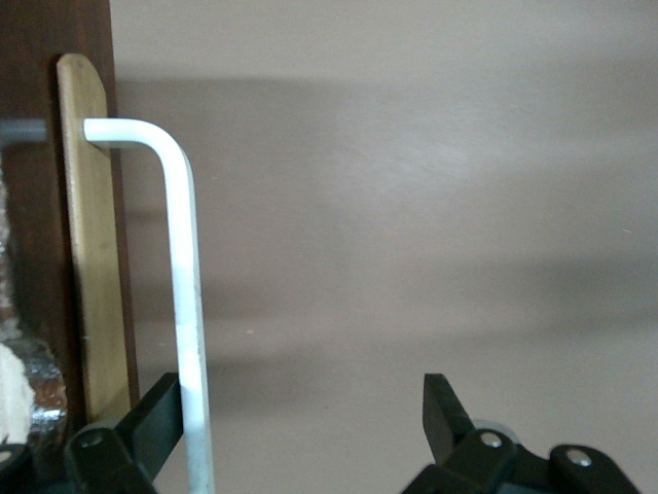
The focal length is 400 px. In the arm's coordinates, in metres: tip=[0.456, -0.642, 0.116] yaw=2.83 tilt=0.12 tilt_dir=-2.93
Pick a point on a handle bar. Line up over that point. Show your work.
Handle bar: at (186, 298)
Going straight down, the gripper lands at: (300, 334)
Gap right in the image ~ -0.041 m
Gap up in the image ~ 0.048 m
Image right, in the arm's axes = (cos(yaw), sin(yaw)) = (cos(2.83), sin(2.83)) = (-0.952, 0.307)
Image up, in the arm's axes = (-sin(yaw), cos(yaw)) = (-0.307, -0.952)
Move = gap right * image right + gap up * image up = -0.041 * (-0.952, 0.307) + 0.048 * (-0.307, -0.952) = (0.024, -0.058) m
Target = tip + move = (0.456, -0.642) + (0.024, -0.058) = (0.480, -0.700) m
Length of the move = sqrt(0.024**2 + (-0.058)**2) = 0.063 m
Lined up already (within 0.02 m)? 0.063 >= 0.02, so no
